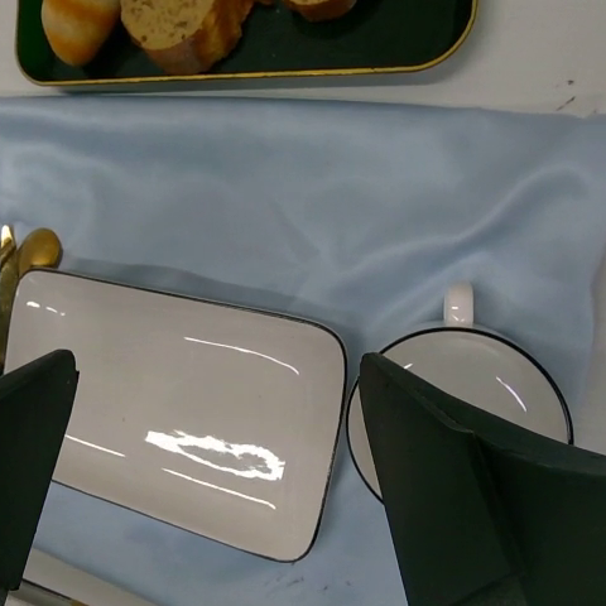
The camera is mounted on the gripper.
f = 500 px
Going 0.11 m along the direction the fingers point: short of the white cup located at (460, 356) still?
Answer:
No.
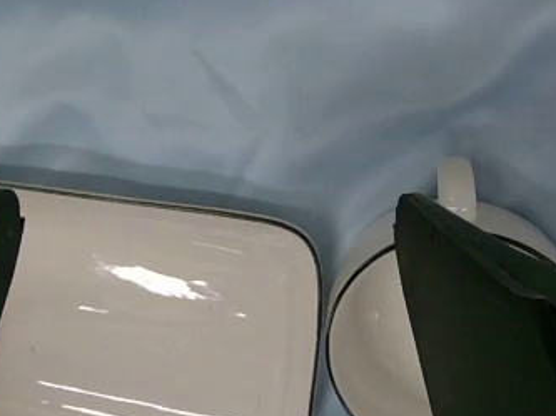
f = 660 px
Going 0.009 m along the direction the fingers point: short of the white cup located at (373, 361) still?
Answer:
Yes.
